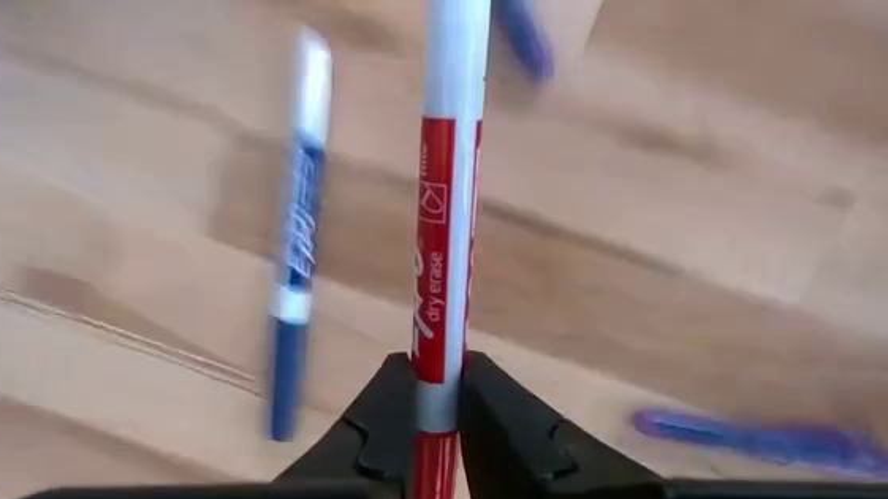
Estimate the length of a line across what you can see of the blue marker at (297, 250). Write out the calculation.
Physical size ≈ 14.3 cm
Edge pixels: (280, 440), (317, 37)
Apparent size = √((317 - 280)² + (440 - 37)²) = 405 px
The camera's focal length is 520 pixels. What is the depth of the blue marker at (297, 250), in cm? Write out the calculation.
Distance = focal length · physical size / apparent size = 520 · 14.3 / 405 = 18.4 cm
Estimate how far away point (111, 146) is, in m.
0.172
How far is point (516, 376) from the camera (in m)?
0.192
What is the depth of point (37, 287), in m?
0.184
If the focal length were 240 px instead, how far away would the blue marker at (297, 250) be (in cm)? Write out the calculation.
Distance = focal length · physical size / apparent size = 240 · 14.3 / 405 = 8.5 cm
